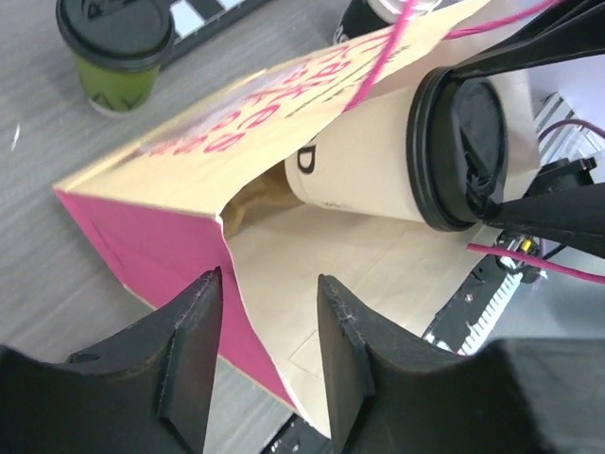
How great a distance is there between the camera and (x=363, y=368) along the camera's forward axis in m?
0.076

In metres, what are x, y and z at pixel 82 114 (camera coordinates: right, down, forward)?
(-0.220, -0.112, 0.392)

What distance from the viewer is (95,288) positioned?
14.11 inches

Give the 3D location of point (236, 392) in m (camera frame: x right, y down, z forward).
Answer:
(-0.064, 0.159, 0.389)

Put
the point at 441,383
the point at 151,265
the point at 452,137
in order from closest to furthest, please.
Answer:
the point at 441,383, the point at 452,137, the point at 151,265

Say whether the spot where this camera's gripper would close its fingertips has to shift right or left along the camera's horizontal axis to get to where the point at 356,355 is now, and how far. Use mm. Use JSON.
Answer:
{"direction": "right", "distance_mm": 23}

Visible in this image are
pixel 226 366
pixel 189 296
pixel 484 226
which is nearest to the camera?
pixel 189 296

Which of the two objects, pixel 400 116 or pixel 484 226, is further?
pixel 484 226

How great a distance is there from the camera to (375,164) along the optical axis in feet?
0.732

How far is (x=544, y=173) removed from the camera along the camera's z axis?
477 mm

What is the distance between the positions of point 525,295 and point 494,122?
0.425m

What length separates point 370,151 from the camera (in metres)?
0.225

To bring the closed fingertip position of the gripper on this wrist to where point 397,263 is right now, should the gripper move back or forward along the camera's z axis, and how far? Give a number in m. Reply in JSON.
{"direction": "forward", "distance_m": 0.107}

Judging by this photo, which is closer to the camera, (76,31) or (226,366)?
(76,31)

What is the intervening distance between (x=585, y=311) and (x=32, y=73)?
0.774 metres

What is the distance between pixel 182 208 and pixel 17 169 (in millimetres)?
306

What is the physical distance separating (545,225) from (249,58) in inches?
15.59

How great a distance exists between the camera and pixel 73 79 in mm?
396

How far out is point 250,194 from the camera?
36.4 cm

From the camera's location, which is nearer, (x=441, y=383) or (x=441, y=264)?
(x=441, y=383)

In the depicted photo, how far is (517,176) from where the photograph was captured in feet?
0.859

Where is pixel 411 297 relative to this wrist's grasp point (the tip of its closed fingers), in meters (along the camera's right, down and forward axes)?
(0.072, 0.020, 0.079)

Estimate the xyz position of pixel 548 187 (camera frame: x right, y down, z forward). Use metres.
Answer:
(0.270, -0.043, 0.465)

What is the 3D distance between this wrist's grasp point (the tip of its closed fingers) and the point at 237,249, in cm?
21.3

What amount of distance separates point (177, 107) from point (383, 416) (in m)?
0.433

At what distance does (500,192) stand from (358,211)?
8.1cm

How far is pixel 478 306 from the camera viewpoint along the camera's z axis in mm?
536
